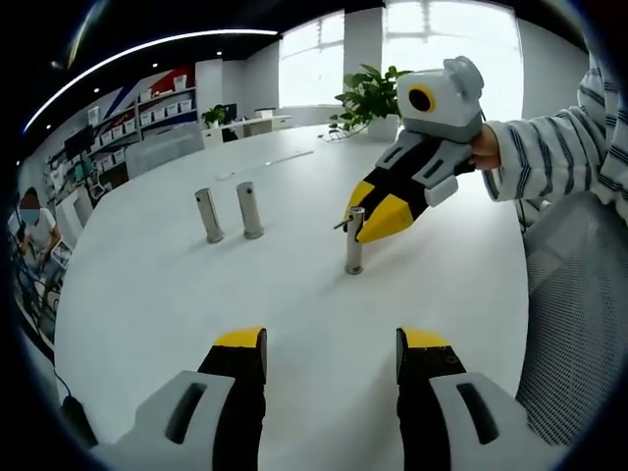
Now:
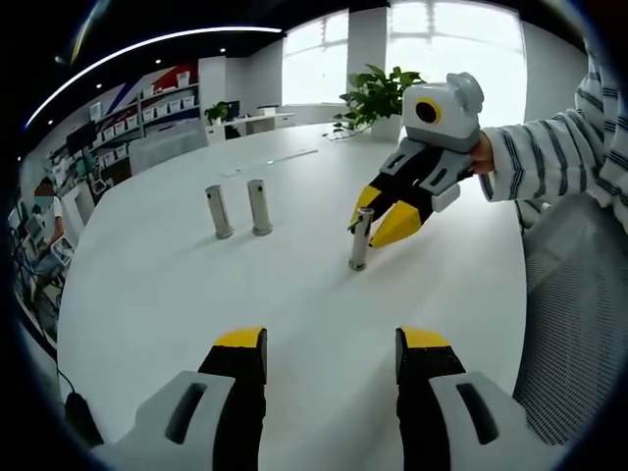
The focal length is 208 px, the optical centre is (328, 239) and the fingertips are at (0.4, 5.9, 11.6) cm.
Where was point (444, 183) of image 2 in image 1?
[438, 174]
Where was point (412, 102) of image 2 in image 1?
[405, 90]
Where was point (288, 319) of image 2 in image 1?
[286, 321]
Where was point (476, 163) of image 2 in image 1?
[478, 156]
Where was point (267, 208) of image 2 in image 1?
[257, 211]
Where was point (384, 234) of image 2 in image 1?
[370, 227]
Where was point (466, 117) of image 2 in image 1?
[464, 103]
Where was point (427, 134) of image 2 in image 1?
[421, 124]
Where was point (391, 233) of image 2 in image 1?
[377, 226]
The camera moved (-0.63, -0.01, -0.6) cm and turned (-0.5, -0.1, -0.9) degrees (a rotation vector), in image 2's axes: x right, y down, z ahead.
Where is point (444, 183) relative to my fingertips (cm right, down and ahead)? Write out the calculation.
In image 1: (438, 174)
Lens distortion: too large to triangulate
Estimated depth ≈ 15.9 cm
Right of the camera ≈ 10.3 cm
Down from the camera ≈ -5.0 cm
From the fingertips = (right, down, depth) - fingertips = (10.3, -5.0, 15.9) - (0.4, 5.9, 11.6) = (9.9, -10.9, 4.3) cm
Between the fingers? no
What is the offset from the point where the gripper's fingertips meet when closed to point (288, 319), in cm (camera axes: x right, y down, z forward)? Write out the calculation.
In image 1: (286, 321)
Lens distortion: small
With the camera's turn undone = (286, 321) rotated by (0.5, 0.1, 0.9) degrees = (285, 318)
Parallax in x = 285 - 288 = -3 px, too small to triangulate
Estimated depth ≈ 15.6 cm
Right of the camera ≈ -3.1 cm
Down from the camera ≈ 6.4 cm
From the fingertips = (right, down, depth) - fingertips = (-3.1, 6.4, 15.6) - (0.4, 5.9, 11.6) = (-3.5, 0.5, 4.0) cm
Between the fingers? no
